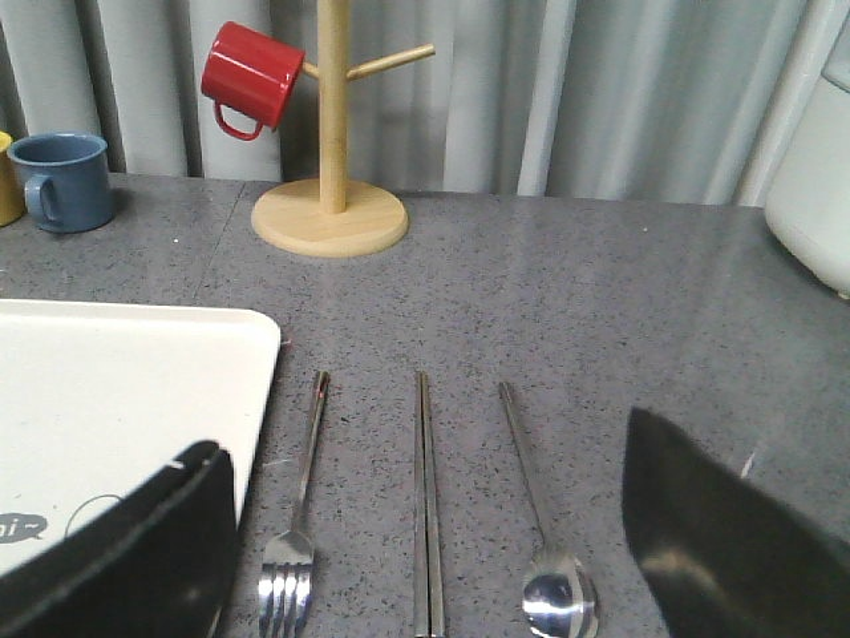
To slide the fork at (287, 557) toward the spoon at (559, 592), which way should I push it, left or right, from the camera's view?
Right
Going to the fork at (287, 557) after the spoon at (559, 592), would the gripper head left or right?
Left
Which side border of the image, right or left, has more space between it and the white plate at (113, 386)?
Right
